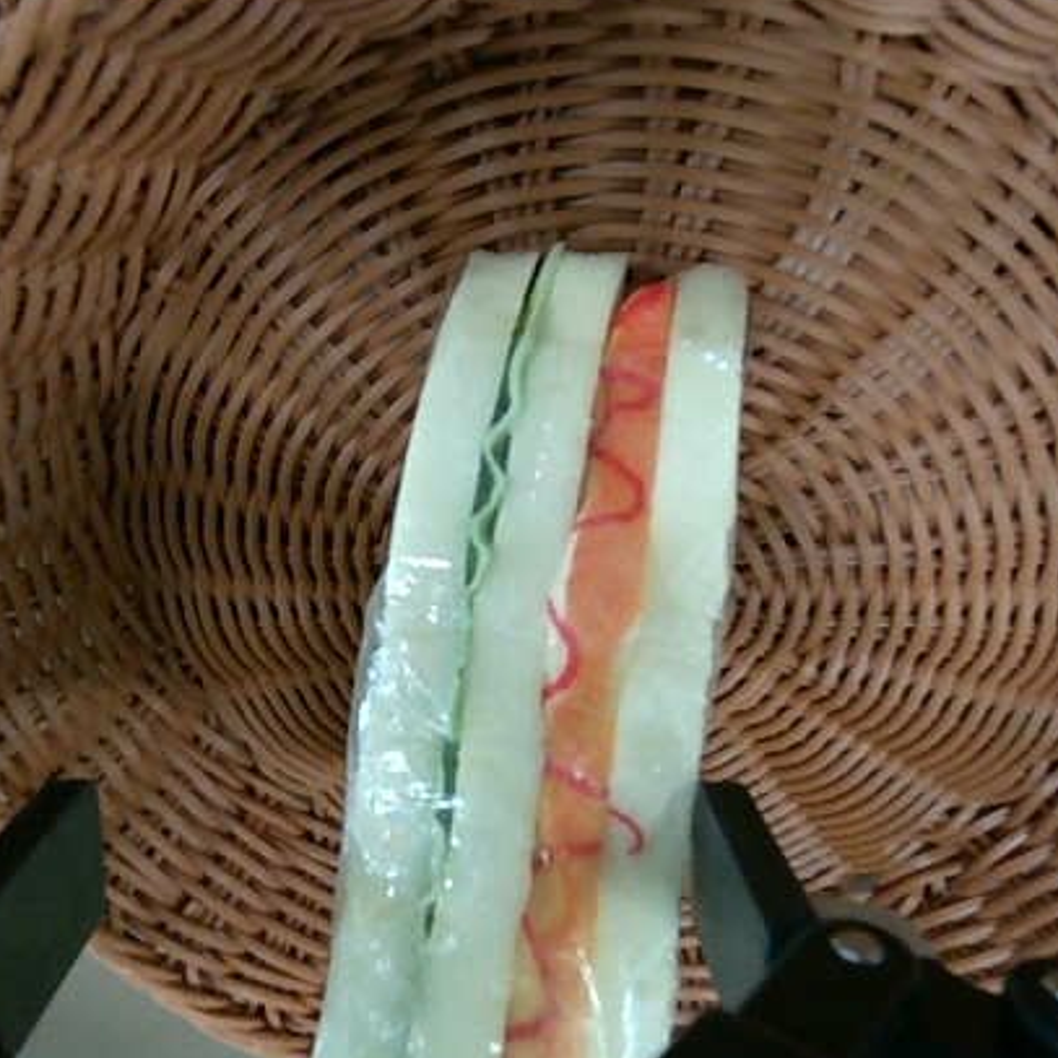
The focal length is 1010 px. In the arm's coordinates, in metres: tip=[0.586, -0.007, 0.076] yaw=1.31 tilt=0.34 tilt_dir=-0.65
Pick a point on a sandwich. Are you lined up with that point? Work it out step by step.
Sandwich: pixel (391, 848)
Where the gripper would land: (405, 796)
Error right in the image ≈ 0.001 m
Error up in the image ≈ 0.007 m (measured in the arm's xy plane; from this camera angle, the point appears below the landing spot)
Image right, in the arm's axes = (cos(yaw), sin(yaw)) = (cos(1.31), sin(1.31)) = (0.258, 0.966)
Image up, in the arm's axes = (-sin(yaw), cos(yaw)) = (-0.966, 0.258)
Move = error right * image right + error up * image up = 0.001 * (0.258, 0.966) + 0.007 * (-0.966, 0.258) = (-0.007, 0.003) m
Target = tip + move = (0.586, -0.007) + (-0.007, 0.003) = (0.579, -0.004) m
Distance to move = sqrt((-0.007)^2 + 0.003^2) = 0.008 m
Lined up (within 0.02 m)? 0.008 < 0.02, so yes
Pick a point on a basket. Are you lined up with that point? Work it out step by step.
Basket: pixel (110, 487)
Where the gripper would land: (405, 796)
Error right in the image ≈ -0.078 m
Error up in the image ≈ 0.017 m
Image right, in the arm's axes = (cos(yaw), sin(yaw)) = (cos(1.31), sin(1.31)) = (0.258, 0.966)
Image up, in the arm's axes = (-sin(yaw), cos(yaw)) = (-0.966, 0.258)
Move = error right * image right + error up * image up = -0.078 * (0.258, 0.966) + 0.017 * (-0.966, 0.258) = (-0.037, -0.071) m
Target = tip + move = (0.586, -0.007) + (-0.037, -0.071) = (0.549, -0.078) m
Distance to move = sqrt((-0.037)^2 + (-0.071)^2) = 0.080 m
Lined up (within 0.02 m)? 0.080 >= 0.02, so no
